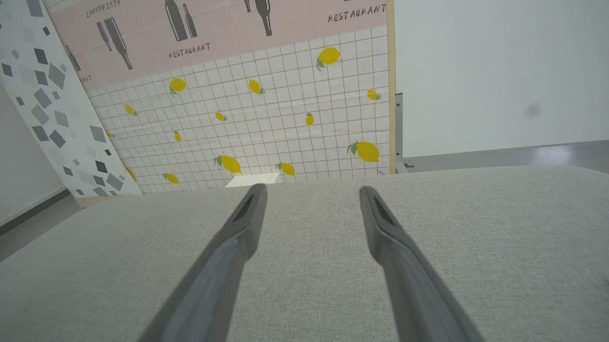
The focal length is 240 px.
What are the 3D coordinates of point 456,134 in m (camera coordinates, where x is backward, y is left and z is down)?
(-0.968, -0.630, -0.151)

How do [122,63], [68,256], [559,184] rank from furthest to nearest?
[122,63] > [68,256] > [559,184]

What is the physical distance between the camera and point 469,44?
2.685ft

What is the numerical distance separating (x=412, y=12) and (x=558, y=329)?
94.7 centimetres

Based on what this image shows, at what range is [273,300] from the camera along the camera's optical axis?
0.225m

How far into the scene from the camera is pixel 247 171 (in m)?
1.032

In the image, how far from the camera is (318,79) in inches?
31.67

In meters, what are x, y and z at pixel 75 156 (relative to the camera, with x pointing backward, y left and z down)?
(-1.185, 1.190, -0.071)

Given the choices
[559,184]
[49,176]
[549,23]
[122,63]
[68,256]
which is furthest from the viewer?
[49,176]

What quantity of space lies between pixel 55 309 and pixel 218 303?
1.175 ft

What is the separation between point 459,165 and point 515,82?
0.357 metres

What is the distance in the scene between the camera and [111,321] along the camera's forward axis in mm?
233

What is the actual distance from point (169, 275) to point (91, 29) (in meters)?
1.101

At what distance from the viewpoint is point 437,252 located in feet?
0.787

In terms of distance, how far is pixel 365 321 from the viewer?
7.63 inches

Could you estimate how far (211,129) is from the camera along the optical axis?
38.12 inches

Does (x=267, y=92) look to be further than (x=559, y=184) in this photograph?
Yes

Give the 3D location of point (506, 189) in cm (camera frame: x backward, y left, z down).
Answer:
(-31.8, -27.8, 2.6)

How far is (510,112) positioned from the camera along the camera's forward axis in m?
0.892

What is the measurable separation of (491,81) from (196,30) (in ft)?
3.537

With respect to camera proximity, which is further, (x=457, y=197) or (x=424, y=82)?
(x=424, y=82)

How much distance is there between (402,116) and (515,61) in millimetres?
415
